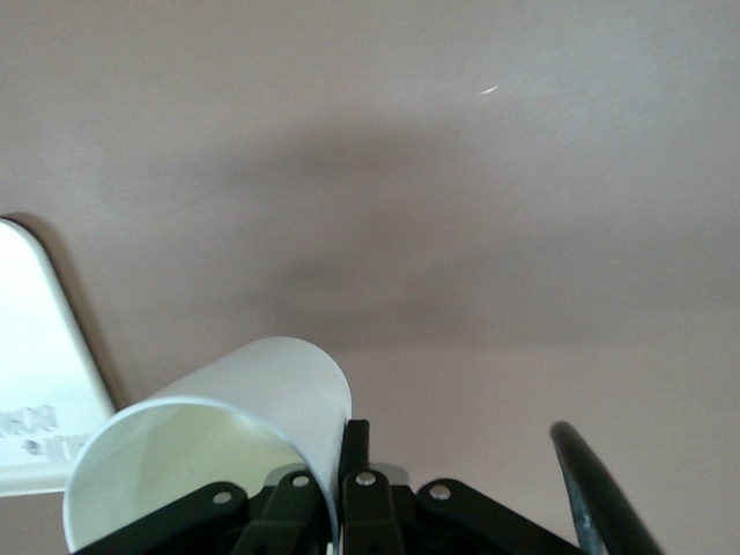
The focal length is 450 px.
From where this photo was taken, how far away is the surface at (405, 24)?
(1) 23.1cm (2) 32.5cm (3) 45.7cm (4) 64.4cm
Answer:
1
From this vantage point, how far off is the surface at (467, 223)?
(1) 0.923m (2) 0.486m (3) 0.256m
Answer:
3
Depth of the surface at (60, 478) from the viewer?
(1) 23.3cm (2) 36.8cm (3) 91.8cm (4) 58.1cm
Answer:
2
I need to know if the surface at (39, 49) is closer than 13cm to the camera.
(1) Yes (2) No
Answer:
2
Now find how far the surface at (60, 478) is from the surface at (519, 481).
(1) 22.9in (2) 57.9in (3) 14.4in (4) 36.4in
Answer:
3
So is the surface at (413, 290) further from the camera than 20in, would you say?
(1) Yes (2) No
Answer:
2
